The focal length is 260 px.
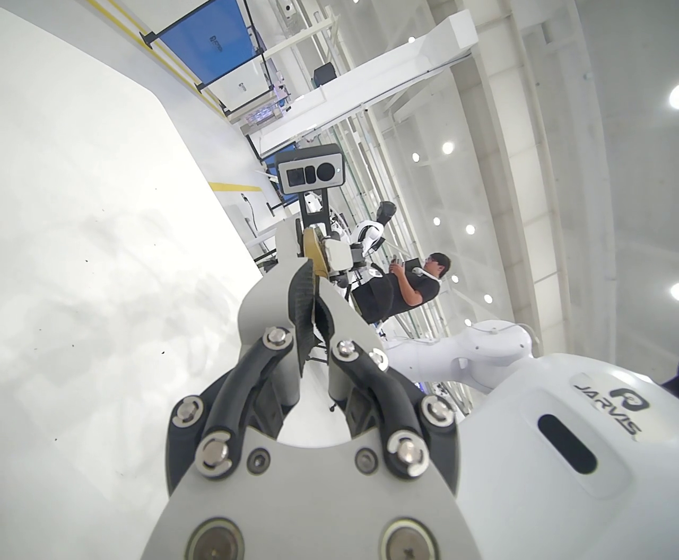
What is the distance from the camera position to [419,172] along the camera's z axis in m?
5.045

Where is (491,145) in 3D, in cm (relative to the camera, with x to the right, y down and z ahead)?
(234.5, -189.6, 335.9)

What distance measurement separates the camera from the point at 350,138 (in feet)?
17.652

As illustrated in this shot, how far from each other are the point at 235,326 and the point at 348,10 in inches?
238.62

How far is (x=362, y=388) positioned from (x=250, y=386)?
1.37 inches

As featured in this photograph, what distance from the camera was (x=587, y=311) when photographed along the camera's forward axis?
328.3 centimetres

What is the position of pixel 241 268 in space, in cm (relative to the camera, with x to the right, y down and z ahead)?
(-18.5, -3.5, 58.8)

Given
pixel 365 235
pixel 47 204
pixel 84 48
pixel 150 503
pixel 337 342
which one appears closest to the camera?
pixel 337 342

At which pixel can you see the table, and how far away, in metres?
[79,222], 0.237 metres

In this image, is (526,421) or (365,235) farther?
(365,235)

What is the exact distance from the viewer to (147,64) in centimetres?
219.1

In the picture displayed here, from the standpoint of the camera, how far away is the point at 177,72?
292.0 cm

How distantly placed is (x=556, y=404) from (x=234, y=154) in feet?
14.908

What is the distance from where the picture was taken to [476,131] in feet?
11.375

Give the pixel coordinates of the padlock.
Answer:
(312,253)

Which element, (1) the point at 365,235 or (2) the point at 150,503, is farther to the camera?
(1) the point at 365,235

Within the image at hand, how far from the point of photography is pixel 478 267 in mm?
4738

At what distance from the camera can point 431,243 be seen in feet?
18.419

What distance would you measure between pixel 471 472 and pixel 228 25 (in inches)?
164.84
